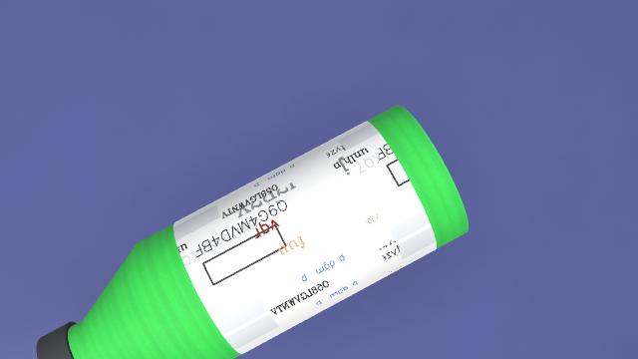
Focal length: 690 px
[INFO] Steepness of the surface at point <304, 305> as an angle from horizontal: 52 deg
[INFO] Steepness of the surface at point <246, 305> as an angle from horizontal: 25 deg
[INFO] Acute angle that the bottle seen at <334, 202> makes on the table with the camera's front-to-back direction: 62 deg
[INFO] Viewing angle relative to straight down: 5 deg
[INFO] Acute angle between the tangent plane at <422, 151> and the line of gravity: 76 deg
